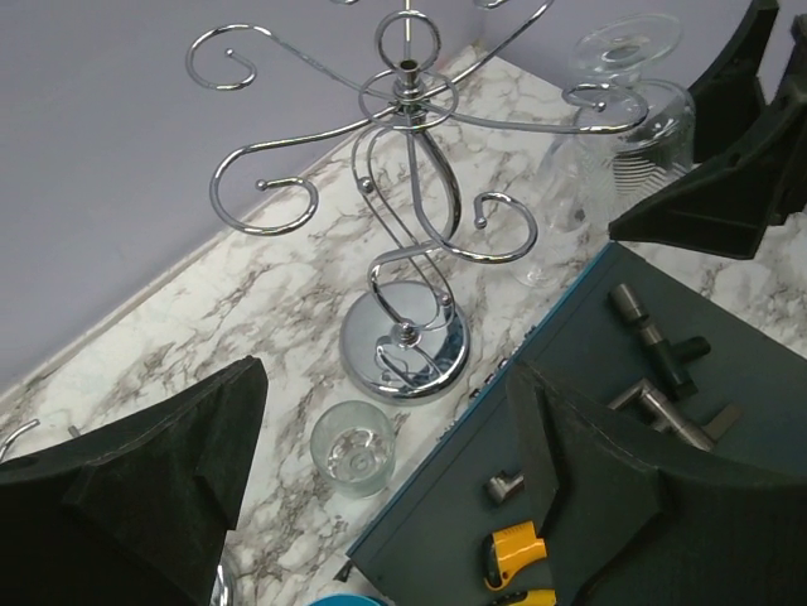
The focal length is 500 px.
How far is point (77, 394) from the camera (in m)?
0.530
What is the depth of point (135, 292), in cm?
59.1
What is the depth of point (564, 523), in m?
0.099
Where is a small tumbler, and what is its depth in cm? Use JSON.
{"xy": [354, 434], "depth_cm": 41.4}
